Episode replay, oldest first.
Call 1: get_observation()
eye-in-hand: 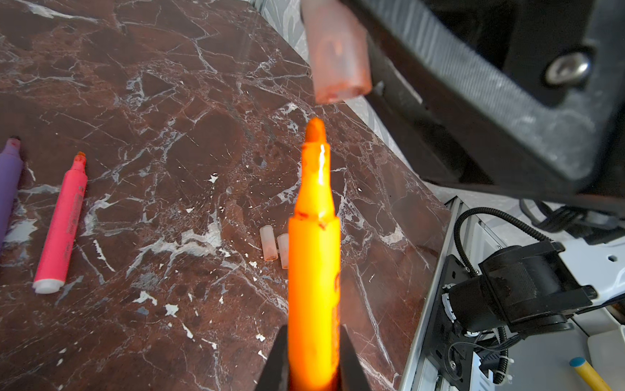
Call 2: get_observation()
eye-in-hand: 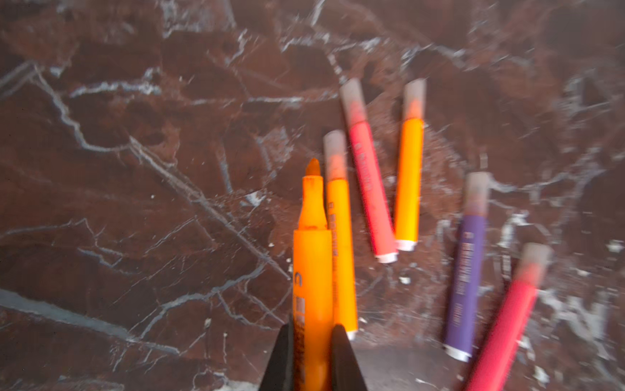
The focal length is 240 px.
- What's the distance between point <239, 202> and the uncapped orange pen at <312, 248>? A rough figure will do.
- 10 centimeters.
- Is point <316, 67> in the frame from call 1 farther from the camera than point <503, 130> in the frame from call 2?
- No.
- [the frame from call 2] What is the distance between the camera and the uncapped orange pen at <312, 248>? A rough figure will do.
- 9 centimeters.
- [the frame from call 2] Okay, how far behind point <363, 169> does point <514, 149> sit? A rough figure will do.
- 5 centimeters.
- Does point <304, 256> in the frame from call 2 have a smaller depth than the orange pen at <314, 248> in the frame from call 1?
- No.
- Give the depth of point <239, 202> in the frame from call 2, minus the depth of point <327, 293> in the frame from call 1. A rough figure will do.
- 11 centimeters.
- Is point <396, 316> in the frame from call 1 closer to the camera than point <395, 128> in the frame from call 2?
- No.
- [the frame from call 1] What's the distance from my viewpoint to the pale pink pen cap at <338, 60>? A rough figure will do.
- 6 centimeters.
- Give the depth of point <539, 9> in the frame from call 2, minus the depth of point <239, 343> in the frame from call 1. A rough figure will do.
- 6 centimeters.
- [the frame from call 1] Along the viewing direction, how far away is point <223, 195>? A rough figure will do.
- 29 centimeters.
